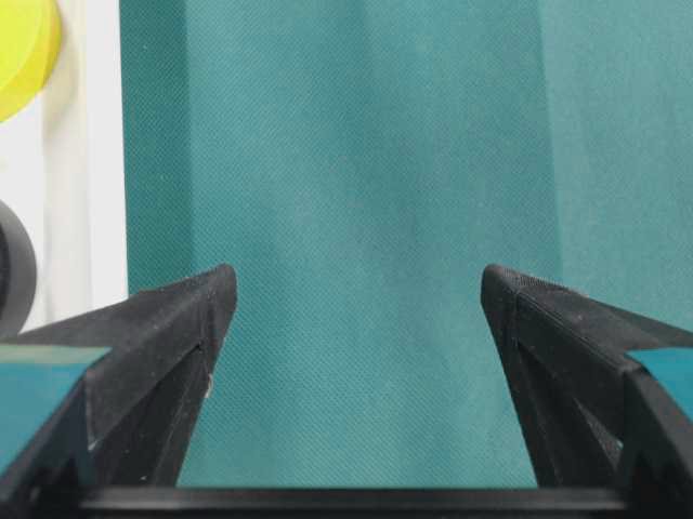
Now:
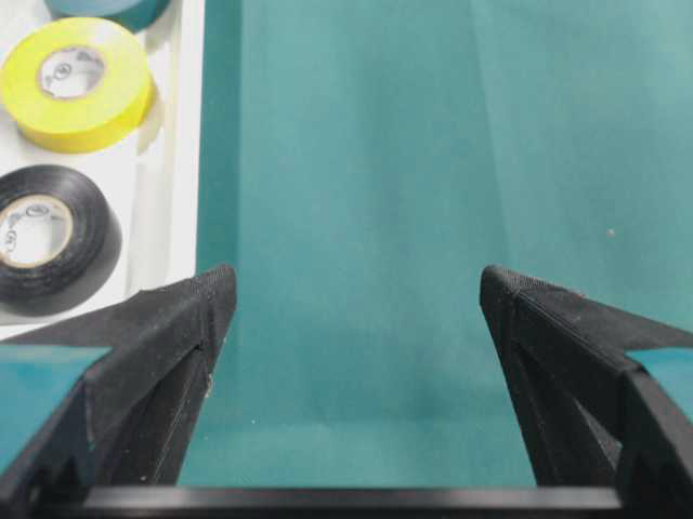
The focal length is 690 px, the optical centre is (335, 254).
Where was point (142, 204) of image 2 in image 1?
[58, 213]
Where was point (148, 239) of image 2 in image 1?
[71, 266]
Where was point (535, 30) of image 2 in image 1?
out of view
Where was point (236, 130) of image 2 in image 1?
[183, 91]
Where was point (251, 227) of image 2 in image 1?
[211, 246]
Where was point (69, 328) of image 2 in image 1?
on the gripper
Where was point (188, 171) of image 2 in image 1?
[110, 202]
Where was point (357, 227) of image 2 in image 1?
[357, 245]
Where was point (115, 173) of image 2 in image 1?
[16, 164]
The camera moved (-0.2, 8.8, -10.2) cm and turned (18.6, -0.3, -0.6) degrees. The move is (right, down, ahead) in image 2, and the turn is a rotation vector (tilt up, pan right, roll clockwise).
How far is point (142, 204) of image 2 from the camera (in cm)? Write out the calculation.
Match in image 1: (58, 213)
Lens distortion: small
With the camera's turn undone = (58, 213) rotated by (-18.6, 0.3, 0.6) degrees = (52, 438)
Shift in y = 438 - 204 = 234 px
Pixels from centre = 438 - 254 = 184 px
Depth = (focal length * move down - pixels from centre * move ahead) / shift = (690 * 8.8 - 184 * (-10.2)) / 234 = (6072 - (-1876.8)) / 234 = 7948.8 / 234 = 34.0 cm
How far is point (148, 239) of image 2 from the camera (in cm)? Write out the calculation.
Match in image 1: (71, 266)
Lens distortion: small
With the camera's turn undone = (71, 266) rotated by (-18.6, 0.3, 0.6) degrees = (58, 496)
Shift in y = 496 - 239 = 257 px
Pixels from centre = 496 - 254 = 242 px
Depth = (focal length * move down - pixels from centre * move ahead) / shift = (690 * 8.8 - 242 * (-10.2)) / 257 = (6072 - (-2468.4)) / 257 = 8540.4 / 257 = 33.2 cm
